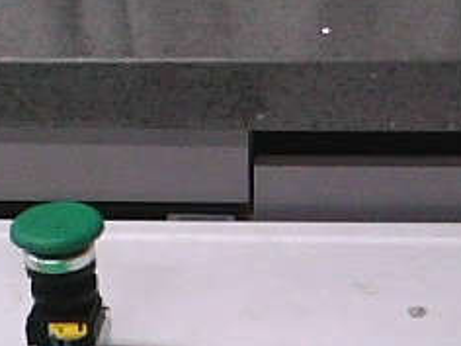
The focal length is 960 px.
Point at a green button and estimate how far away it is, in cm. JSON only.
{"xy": [57, 229], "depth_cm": 38.7}
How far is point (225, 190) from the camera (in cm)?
55.4
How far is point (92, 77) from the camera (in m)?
0.51
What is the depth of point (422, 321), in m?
0.46
